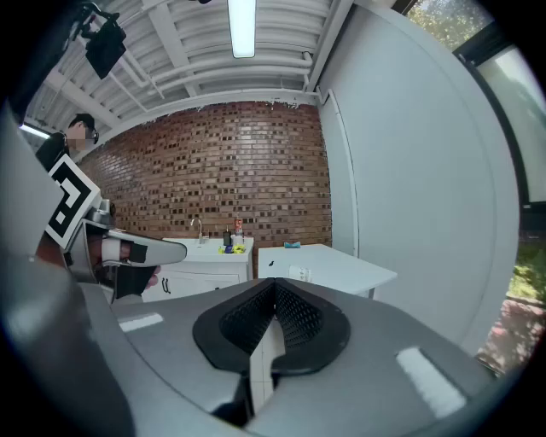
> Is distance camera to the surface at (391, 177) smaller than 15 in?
no
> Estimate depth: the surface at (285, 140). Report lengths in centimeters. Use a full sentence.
The depth of the surface at (285, 140) is 130.0 cm.
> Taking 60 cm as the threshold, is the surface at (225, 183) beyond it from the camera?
yes
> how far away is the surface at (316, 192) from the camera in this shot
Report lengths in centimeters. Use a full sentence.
The distance between the lens and the surface at (316, 192) is 130.7 cm.
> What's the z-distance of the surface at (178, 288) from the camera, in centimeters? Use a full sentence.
From where the picture was taken, the surface at (178, 288) is about 72.0 cm away.
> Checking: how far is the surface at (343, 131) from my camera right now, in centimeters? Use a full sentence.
The camera is separated from the surface at (343, 131) by 94.8 cm.
